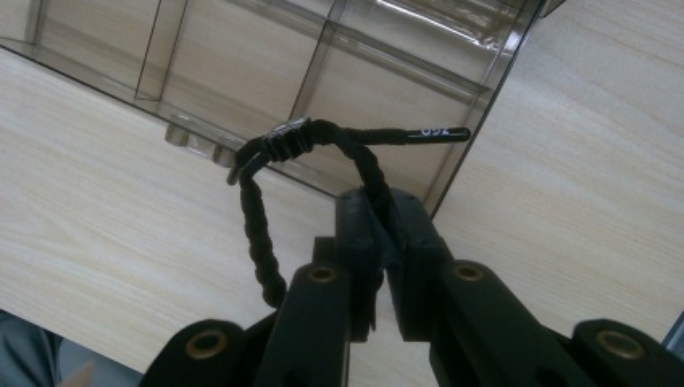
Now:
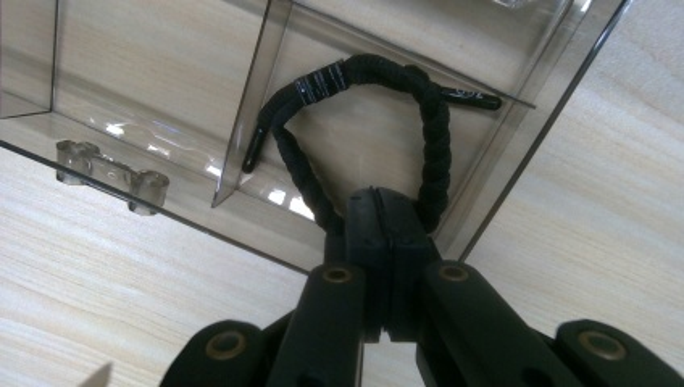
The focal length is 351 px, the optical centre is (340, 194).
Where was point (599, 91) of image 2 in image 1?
[536, 88]
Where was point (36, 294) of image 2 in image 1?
[120, 245]
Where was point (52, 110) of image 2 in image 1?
[160, 100]
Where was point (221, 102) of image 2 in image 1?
[282, 94]
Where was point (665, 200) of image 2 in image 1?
[590, 164]
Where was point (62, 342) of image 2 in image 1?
[133, 289]
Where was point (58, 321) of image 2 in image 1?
[134, 270]
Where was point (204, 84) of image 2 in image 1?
[270, 82]
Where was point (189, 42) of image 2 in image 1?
[263, 54]
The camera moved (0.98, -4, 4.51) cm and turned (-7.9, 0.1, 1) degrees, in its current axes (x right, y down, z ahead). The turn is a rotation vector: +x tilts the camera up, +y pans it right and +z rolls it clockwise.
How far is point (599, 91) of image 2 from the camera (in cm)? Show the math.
Match in image 1: (536, 88)
Lens distortion: small
With the camera's turn undone = (536, 88) rotated by (7.9, -0.1, -1) degrees = (543, 29)
Disparity in y = 29 − 91 = -62 px
Pixels from centre = 29 − 194 = -165 px
Depth = (focal length × move down − pixels from centre × move ahead) ÷ disparity = (351 × (-4) − (-165) × 4.51) ÷ (-62) = (-1404 − (-744.15)) ÷ (-62) = -659.85 ÷ (-62) = 10.6 cm
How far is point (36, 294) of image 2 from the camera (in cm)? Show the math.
Match in image 1: (120, 245)
Lens distortion: small
With the camera's turn undone = (120, 245) rotated by (7.9, -0.1, -1) degrees = (122, 200)
Disparity in y = 200 − 294 = -94 px
Pixels from centre = 200 − 194 = 6 px
Depth = (focal length × move down − pixels from centre × move ahead) ÷ disparity = (351 × (-4) − 6 × 4.51) ÷ (-94) = (-1404 − 27.06) ÷ (-94) = -1431.06 ÷ (-94) = 15.2 cm
